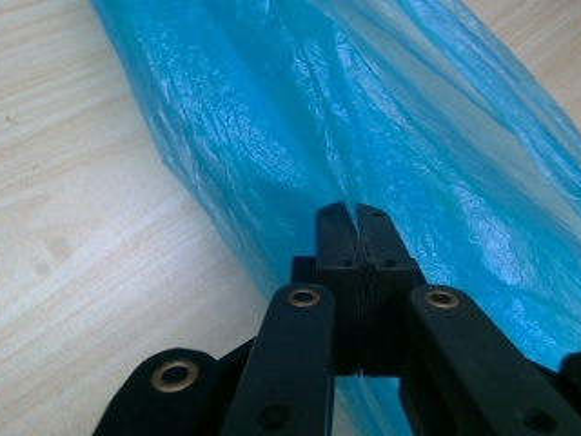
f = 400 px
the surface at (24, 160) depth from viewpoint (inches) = 6.7
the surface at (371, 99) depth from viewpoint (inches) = 6.4
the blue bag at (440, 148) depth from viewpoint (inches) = 6.3
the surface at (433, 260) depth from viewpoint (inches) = 5.2
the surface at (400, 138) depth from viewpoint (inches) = 6.2
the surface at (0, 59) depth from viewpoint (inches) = 7.6
